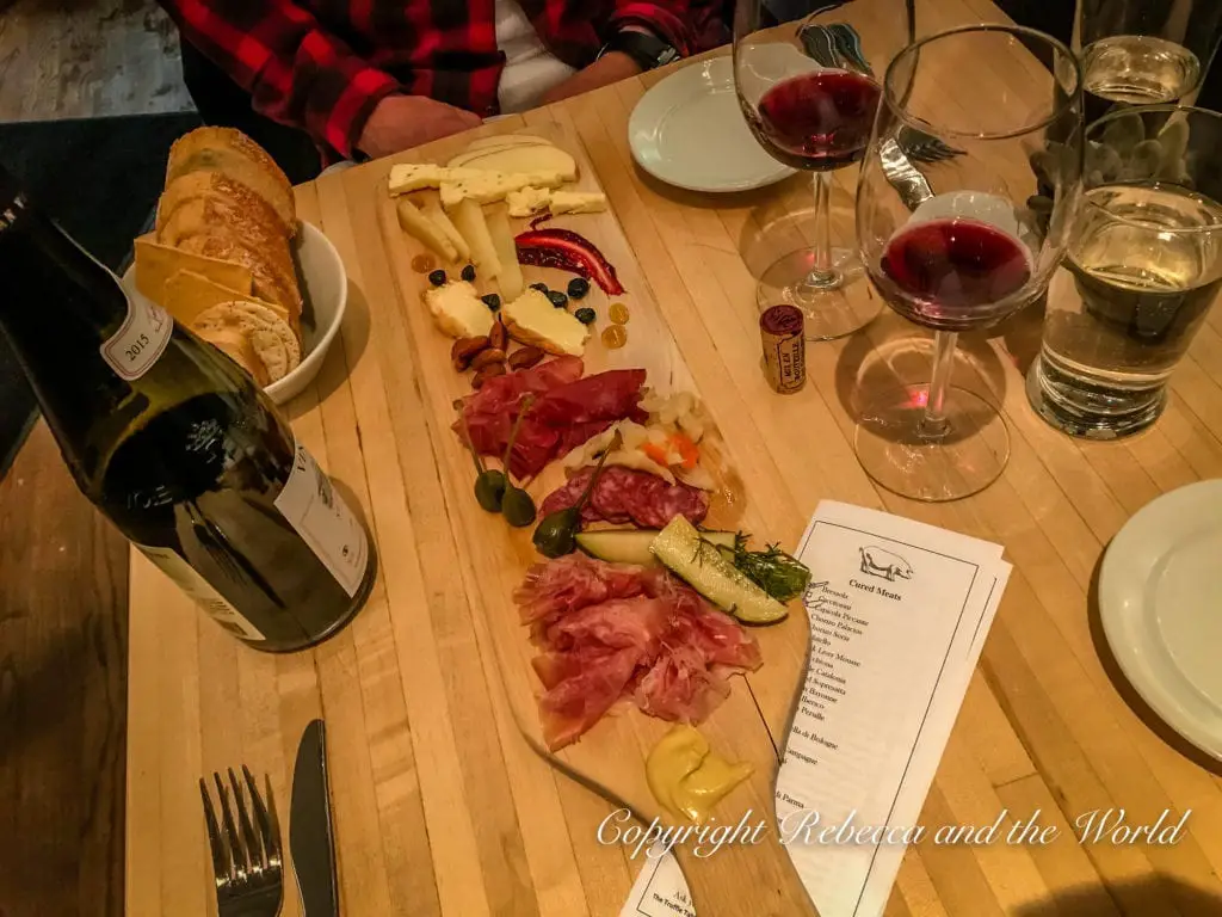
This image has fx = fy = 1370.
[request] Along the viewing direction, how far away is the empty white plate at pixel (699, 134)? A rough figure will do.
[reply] Its depth is about 31 in.
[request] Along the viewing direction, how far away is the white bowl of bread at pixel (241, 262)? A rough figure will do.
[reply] Its depth is about 26 in.
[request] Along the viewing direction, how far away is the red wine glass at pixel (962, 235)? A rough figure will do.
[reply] Its depth is about 22 in.
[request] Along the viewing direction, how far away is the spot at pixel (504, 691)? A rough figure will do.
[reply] Its depth is about 23 in.
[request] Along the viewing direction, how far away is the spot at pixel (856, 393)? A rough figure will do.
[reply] Its depth is about 26 in.
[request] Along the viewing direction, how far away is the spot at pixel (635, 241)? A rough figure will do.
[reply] Its depth is about 29 in.
